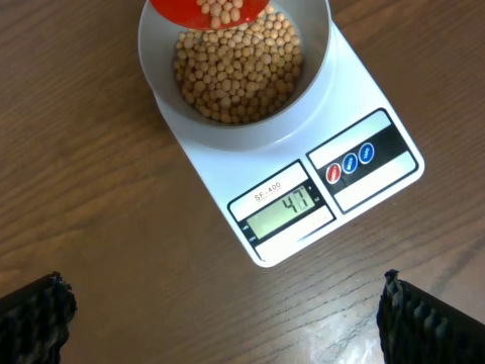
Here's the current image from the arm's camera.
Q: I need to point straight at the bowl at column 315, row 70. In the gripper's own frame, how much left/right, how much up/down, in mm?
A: The alignment correction needed for the bowl at column 315, row 70 in the gripper's own frame is 54 mm right and 46 mm up.
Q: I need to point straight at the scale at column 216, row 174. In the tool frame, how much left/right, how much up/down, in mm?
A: Move the gripper 8 mm left and 37 mm down.
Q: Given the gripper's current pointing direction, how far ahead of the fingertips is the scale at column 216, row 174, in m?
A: The scale at column 216, row 174: 0.166 m.
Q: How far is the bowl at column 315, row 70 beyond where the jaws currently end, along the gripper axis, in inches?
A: 5.5 in from the fingertips.
